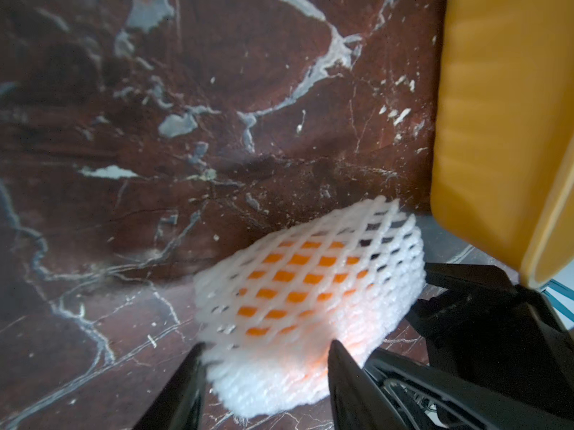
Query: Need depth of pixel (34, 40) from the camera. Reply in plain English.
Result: The z-distance from the camera to pixel (34, 40) is 59mm.
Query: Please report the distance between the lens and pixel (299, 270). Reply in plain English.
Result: The camera depth at pixel (299, 270) is 100mm.
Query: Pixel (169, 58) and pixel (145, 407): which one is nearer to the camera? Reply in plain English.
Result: Of pixel (169, 58) and pixel (145, 407), the one in front from the camera's view is pixel (169, 58).
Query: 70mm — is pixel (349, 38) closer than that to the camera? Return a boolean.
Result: False
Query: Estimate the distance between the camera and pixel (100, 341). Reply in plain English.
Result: The picture puts pixel (100, 341) at a depth of 99mm.
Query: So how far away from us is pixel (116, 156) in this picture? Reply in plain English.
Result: Pixel (116, 156) appears at a camera distance of 78mm.
